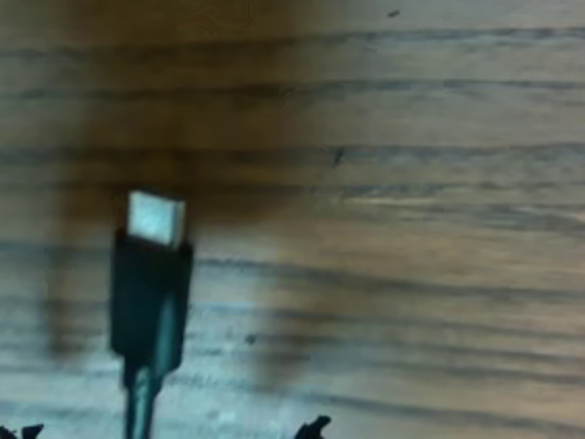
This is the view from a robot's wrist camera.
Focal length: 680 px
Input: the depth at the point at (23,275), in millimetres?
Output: 99
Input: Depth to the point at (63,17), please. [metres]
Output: 0.087
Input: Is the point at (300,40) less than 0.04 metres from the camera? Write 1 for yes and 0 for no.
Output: 0
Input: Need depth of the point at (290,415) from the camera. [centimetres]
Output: 11.5
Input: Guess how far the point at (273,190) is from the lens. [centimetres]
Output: 9.9
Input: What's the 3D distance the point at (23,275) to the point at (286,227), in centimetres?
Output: 4.1
